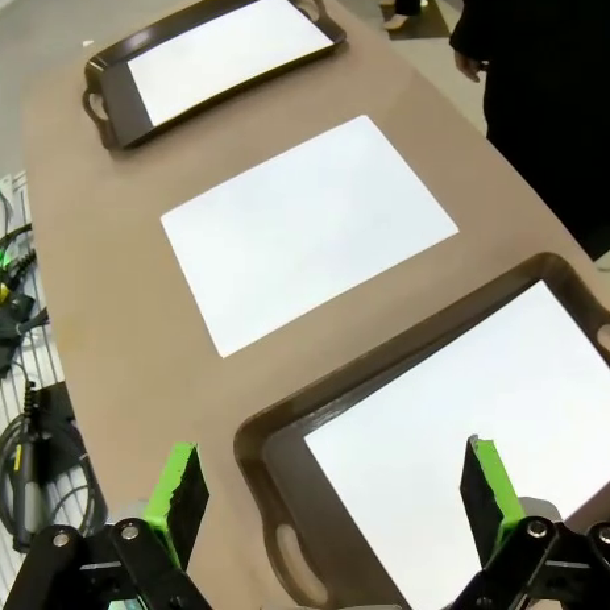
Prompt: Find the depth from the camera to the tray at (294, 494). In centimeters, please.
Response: Close to 42.3 centimeters.

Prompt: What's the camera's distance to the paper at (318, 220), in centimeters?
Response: Estimated at 53.8 centimeters.

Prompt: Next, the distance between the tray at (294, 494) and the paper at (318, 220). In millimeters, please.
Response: Just about 299 millimeters.

